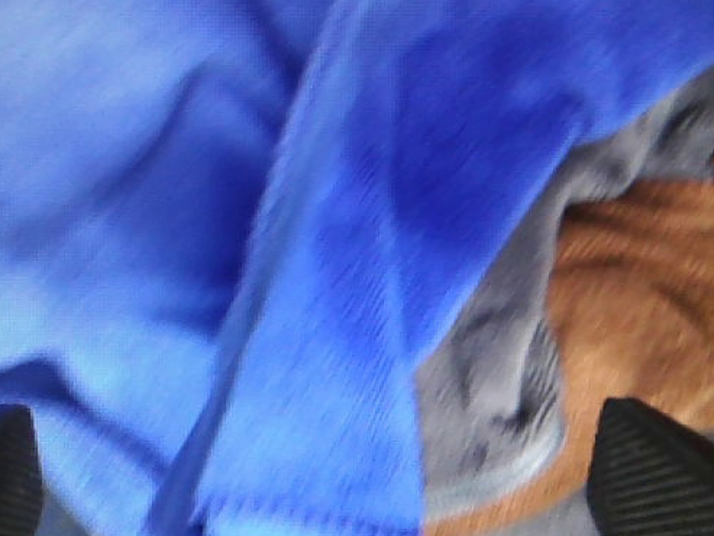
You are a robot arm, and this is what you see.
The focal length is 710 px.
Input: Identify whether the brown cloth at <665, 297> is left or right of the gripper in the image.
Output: My answer: right.
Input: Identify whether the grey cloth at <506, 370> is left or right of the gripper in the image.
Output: My answer: right.
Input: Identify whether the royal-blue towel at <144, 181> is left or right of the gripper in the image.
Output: My answer: left.
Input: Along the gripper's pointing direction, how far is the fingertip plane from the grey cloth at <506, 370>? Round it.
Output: Looks like 5 cm.
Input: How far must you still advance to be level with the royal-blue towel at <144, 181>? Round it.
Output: Roughly 5 cm ahead of the tips.
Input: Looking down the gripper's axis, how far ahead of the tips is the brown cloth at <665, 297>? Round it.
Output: 5 cm or so.
